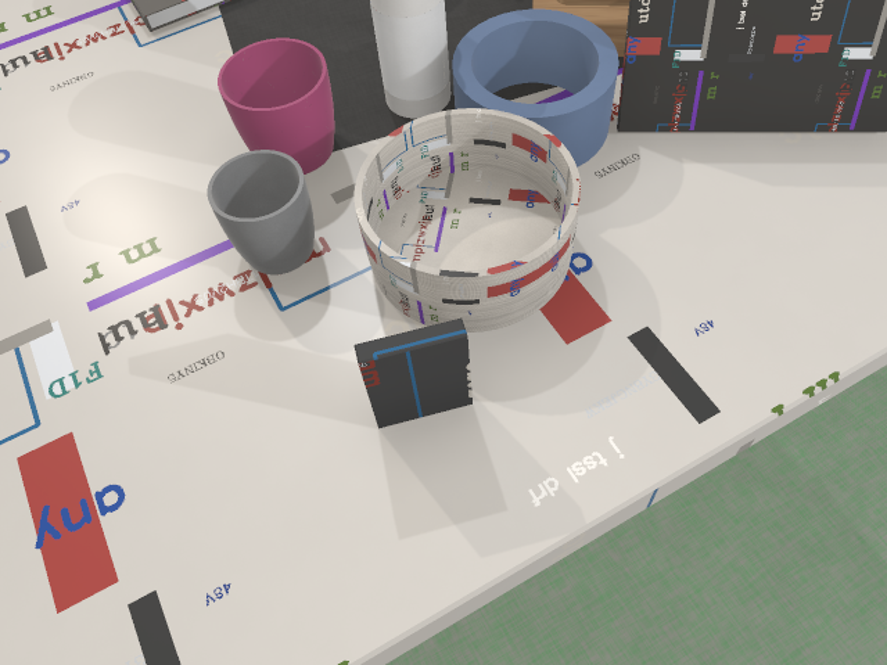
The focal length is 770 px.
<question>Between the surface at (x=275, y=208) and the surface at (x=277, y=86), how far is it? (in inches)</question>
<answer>3.5 in</answer>
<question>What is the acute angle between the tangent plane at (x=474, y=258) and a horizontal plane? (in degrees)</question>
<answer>0 degrees</answer>
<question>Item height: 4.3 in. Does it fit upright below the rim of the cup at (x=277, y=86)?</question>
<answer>No</answer>
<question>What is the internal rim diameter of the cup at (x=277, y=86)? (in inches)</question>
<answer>2.4 in</answer>
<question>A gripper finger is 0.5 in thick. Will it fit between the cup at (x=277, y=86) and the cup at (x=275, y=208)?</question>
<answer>Yes</answer>
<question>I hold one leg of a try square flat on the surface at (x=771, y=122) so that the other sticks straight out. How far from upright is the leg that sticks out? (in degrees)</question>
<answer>69 degrees</answer>
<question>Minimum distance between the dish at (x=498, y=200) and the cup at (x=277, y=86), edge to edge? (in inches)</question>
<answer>2.0 in</answer>
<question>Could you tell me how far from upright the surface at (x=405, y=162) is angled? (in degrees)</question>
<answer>1 degree</answer>
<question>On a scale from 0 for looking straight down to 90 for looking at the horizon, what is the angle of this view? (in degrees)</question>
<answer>33 degrees</answer>
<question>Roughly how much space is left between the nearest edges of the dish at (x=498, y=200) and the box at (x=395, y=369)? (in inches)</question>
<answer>1.3 in</answer>
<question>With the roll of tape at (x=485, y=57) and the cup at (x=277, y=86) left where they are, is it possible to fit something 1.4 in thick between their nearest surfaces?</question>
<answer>Yes</answer>
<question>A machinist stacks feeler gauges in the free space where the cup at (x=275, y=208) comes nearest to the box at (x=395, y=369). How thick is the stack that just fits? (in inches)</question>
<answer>4.0 in</answer>
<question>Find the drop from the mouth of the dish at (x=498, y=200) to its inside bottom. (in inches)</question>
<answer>1.8 in</answer>
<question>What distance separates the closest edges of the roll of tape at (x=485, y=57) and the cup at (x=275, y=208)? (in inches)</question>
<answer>4.2 in</answer>
